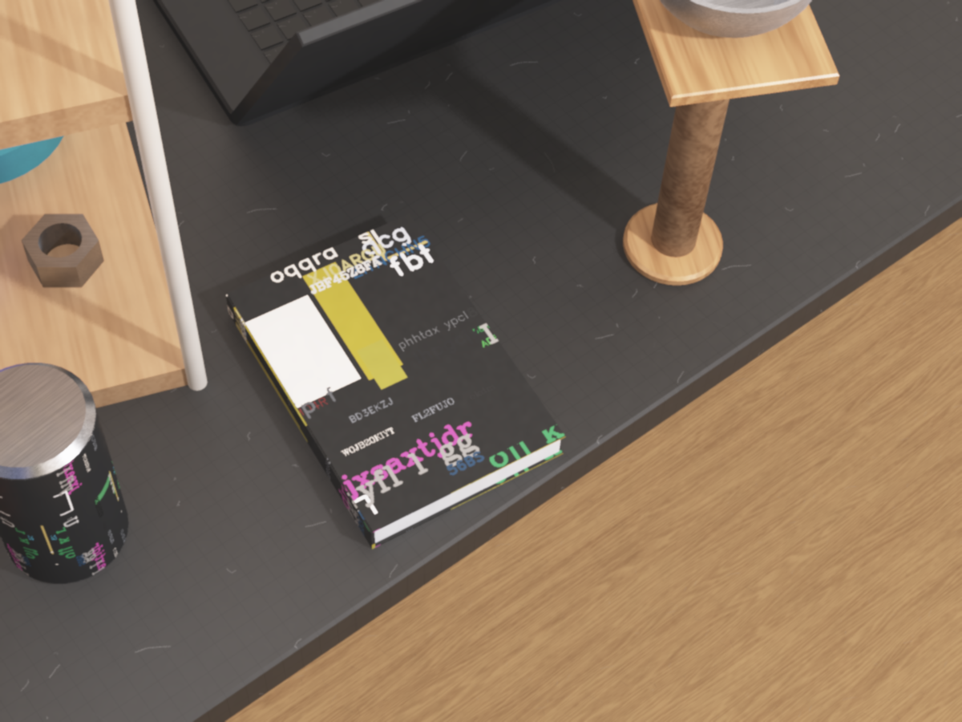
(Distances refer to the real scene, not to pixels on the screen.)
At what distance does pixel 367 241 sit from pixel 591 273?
13.7 cm

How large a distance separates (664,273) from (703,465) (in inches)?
38.83

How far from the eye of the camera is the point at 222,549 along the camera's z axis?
916 mm

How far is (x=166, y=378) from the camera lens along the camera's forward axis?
961mm

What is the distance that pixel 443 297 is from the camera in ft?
3.24

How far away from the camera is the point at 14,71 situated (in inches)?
30.43

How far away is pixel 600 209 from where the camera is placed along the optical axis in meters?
1.05

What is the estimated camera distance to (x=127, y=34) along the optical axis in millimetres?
730

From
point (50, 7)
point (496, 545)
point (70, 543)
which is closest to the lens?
point (50, 7)

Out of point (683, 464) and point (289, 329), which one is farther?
point (683, 464)

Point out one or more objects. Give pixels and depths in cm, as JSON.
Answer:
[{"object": "book", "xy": [394, 379], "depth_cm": 95.7}]

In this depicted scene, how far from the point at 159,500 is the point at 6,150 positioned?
0.24m

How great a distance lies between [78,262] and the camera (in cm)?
97.1

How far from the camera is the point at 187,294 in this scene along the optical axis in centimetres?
89.6

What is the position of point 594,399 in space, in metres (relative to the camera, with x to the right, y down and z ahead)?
(0.065, 0.022, 0.977)

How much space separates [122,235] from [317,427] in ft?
0.59

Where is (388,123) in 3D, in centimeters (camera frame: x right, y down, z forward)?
(-5.9, -15.2, 108.6)

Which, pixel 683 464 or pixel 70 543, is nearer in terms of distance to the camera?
pixel 70 543
